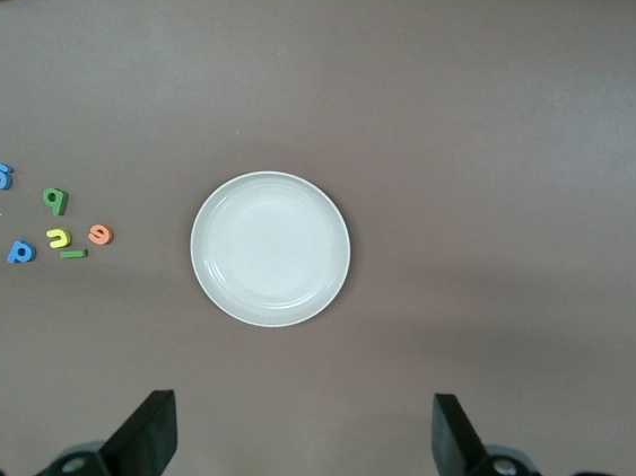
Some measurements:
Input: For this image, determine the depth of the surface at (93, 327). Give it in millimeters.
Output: ~606 mm.
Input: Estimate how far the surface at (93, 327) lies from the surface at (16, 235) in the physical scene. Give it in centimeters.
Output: ~15.5 cm.
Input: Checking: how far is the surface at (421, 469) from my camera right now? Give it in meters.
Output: ~0.624 m.
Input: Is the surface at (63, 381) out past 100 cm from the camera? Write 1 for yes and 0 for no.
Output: 0
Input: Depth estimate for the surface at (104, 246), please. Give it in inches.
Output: ~22.9 in.
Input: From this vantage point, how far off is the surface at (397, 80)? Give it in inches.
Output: ~20.7 in.
